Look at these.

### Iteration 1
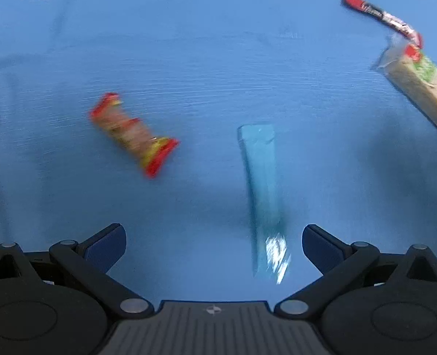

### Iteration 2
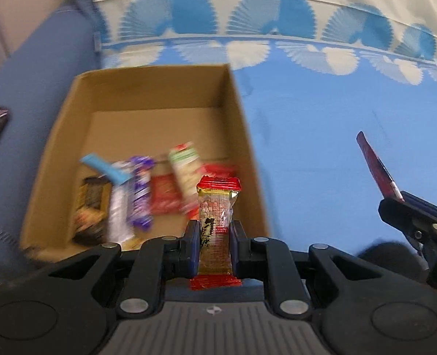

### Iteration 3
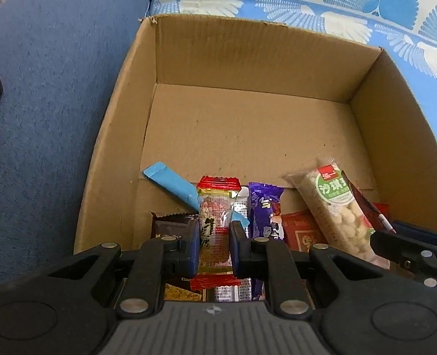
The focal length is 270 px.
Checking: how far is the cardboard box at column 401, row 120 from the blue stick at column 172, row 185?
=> 24.8 cm.
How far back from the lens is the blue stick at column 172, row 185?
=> 24.6 cm.
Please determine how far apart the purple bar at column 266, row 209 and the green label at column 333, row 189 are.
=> 7.0 cm.
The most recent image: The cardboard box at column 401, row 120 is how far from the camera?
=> 24.1 cm.
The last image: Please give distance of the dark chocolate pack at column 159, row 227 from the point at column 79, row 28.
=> 20.0 cm.
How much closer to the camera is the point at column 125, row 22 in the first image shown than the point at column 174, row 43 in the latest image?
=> 6.5 cm.
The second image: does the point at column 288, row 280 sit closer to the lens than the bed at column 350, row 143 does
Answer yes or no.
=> Yes.
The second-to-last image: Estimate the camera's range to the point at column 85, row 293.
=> 6.2 cm.
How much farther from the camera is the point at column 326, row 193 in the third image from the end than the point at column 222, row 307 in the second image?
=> 12.0 cm.
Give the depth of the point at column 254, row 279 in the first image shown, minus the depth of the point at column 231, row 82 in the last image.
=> -14.6 cm.
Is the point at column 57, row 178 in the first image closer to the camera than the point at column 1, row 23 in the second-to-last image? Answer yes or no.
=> Yes.
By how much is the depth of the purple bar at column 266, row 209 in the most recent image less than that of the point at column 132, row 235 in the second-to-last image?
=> 13.8 cm.
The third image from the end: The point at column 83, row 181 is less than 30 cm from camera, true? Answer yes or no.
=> Yes.
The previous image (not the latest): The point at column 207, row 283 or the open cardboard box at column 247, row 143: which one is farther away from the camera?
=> The open cardboard box at column 247, row 143.
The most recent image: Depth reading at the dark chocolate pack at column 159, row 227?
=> 22.1 cm.
